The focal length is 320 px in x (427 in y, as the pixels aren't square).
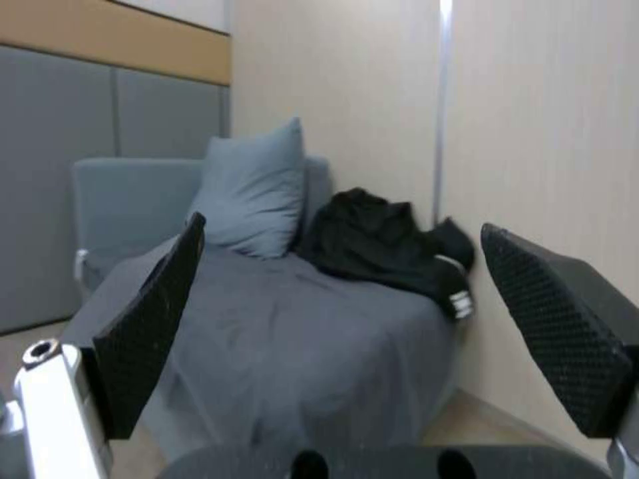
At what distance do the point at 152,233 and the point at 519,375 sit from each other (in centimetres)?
146.4

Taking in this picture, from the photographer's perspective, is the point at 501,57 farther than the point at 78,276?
No

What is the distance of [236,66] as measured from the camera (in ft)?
5.936

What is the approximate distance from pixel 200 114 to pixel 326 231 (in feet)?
3.662

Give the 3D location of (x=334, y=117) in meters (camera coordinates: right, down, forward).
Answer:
(0.058, -0.374, 1.303)

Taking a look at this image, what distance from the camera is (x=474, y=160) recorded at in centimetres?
93.2

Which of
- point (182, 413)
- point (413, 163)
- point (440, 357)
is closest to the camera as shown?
point (182, 413)

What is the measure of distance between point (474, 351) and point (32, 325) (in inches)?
70.47

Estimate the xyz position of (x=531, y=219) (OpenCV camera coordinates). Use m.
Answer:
(0.547, -0.045, 0.836)

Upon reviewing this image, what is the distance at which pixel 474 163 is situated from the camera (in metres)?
0.932

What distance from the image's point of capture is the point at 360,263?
2.988ft

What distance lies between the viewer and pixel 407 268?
859mm

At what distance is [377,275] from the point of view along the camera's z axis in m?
0.858

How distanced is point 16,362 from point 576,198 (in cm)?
182.1

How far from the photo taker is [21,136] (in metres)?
1.348

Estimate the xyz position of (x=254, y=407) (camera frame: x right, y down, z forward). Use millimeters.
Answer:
(-91, 172, 451)

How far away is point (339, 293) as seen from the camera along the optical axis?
2.580ft

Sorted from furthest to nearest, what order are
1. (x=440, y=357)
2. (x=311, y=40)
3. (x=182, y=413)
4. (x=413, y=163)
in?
(x=311, y=40)
(x=413, y=163)
(x=440, y=357)
(x=182, y=413)

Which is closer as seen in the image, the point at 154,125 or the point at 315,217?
the point at 315,217

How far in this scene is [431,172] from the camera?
1.025 metres

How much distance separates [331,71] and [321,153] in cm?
24.6

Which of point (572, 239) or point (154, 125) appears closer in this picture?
point (572, 239)

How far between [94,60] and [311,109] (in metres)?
1.017
